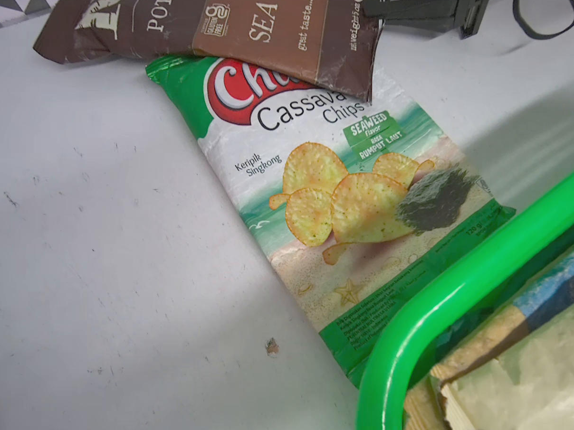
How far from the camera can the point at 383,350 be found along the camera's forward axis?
0.136 metres

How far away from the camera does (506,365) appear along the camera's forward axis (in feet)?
0.423

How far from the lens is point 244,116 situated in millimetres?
271

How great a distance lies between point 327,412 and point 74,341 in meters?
0.180

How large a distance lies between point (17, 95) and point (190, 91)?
17.2 centimetres

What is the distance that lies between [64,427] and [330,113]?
291mm

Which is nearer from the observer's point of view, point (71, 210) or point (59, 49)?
point (71, 210)

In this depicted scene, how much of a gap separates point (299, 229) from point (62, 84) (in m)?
0.259

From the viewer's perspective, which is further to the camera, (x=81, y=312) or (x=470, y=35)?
(x=470, y=35)

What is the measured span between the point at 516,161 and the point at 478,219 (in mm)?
76

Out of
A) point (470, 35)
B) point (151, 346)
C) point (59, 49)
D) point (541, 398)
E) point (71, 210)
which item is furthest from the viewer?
point (470, 35)

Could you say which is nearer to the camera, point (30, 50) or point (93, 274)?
point (93, 274)

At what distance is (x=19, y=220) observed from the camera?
0.258 metres

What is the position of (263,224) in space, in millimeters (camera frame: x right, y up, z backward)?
(-17, -9, -248)

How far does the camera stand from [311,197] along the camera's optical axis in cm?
26.3

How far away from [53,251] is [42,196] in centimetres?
4.9

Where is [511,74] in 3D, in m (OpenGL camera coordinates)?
(0.216, 0.125, -0.322)

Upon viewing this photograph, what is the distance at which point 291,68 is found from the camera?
0.279 metres

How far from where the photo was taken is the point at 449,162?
0.273 m

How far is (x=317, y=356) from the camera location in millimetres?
210

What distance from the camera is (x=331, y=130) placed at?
0.282 metres

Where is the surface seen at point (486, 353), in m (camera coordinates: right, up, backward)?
(0.093, -0.060, -0.139)

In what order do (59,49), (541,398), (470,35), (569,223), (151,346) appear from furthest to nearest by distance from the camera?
1. (470,35)
2. (59,49)
3. (151,346)
4. (569,223)
5. (541,398)
